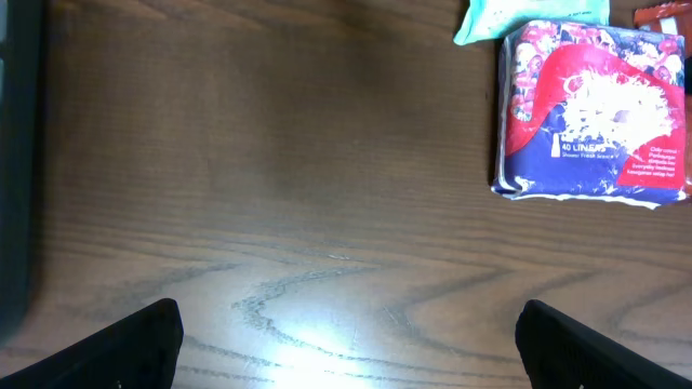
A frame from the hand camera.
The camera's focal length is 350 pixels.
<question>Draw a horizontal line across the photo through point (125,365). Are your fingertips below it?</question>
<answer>no</answer>
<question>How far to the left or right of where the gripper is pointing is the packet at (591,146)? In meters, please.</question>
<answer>0.166 to the right</answer>
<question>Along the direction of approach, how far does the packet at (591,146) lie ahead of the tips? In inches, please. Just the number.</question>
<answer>6.2</answer>
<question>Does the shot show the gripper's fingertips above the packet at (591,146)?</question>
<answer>no</answer>
